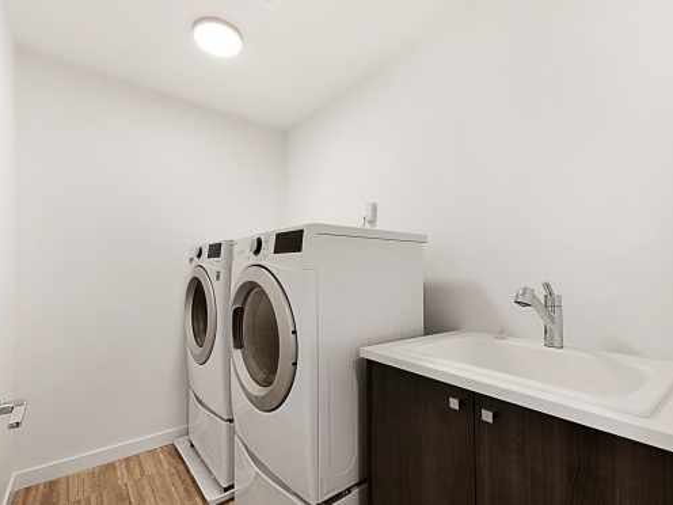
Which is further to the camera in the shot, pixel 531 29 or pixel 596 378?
pixel 531 29

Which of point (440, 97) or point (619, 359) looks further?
point (440, 97)

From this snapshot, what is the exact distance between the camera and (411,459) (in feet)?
3.40

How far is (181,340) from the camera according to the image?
2326mm

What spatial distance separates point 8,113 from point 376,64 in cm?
199

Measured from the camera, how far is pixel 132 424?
212 cm

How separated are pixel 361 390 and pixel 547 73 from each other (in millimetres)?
1467

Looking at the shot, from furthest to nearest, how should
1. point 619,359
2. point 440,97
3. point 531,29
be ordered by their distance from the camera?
point 440,97
point 531,29
point 619,359

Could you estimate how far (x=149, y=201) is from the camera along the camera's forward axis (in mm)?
2267

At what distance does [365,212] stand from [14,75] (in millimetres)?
2140

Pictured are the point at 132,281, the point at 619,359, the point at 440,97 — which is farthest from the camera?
the point at 132,281

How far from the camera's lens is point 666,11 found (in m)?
1.10

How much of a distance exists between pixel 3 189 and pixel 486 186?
2.14m

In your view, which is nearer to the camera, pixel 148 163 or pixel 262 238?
pixel 262 238

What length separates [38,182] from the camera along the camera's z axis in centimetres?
190

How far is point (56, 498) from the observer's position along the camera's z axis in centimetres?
170

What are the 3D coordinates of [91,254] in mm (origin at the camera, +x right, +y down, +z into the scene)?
(-1546, 12, 2049)

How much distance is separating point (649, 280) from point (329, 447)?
1211 millimetres

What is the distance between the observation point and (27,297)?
6.04ft

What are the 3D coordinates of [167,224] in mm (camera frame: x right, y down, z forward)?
(-1205, -198, 2326)

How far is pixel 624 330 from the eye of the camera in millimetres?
1163

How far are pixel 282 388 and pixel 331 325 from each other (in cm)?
29

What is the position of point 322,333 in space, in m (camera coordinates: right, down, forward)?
(-0.05, 0.28, 1.16)
